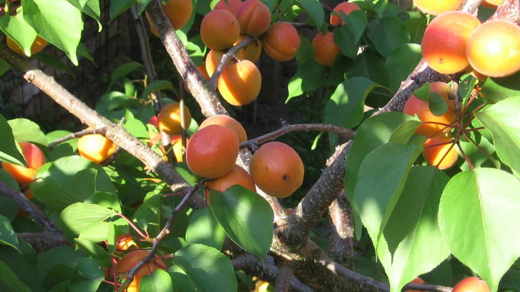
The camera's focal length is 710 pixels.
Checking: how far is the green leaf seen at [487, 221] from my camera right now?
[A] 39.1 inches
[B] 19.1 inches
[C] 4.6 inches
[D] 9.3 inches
B
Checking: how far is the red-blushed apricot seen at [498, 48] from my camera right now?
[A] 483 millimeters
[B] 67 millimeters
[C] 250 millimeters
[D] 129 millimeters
A
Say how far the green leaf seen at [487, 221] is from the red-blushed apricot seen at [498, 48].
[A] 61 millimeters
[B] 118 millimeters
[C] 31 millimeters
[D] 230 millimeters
B
